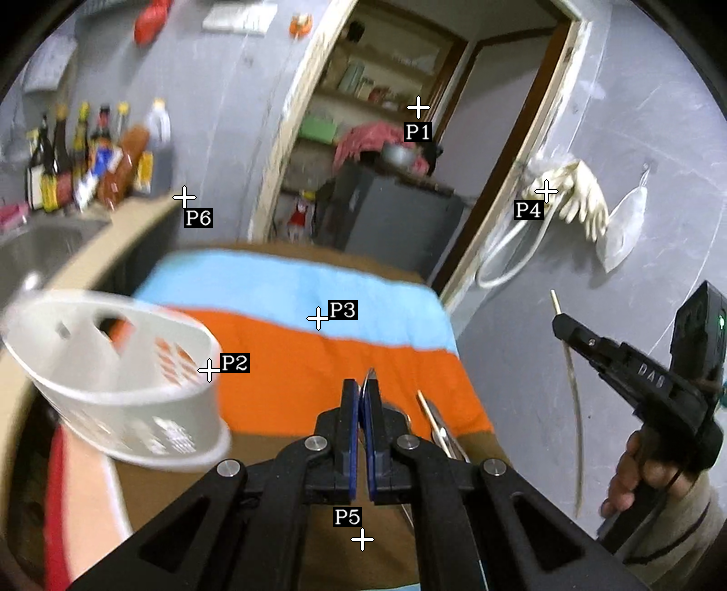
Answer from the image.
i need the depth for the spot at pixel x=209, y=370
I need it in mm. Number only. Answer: 135
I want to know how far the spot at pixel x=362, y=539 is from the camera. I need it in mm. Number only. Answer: 187
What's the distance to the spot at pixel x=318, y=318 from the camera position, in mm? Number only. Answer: 397
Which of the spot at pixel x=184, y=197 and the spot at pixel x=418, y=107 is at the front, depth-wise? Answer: spot at pixel x=184, y=197
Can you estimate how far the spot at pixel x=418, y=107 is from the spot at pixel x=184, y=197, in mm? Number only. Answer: 1795
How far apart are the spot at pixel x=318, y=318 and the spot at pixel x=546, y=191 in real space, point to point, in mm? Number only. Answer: 719
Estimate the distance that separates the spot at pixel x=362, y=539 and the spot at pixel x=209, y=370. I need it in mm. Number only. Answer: 192
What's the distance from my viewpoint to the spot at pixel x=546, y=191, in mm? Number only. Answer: 605
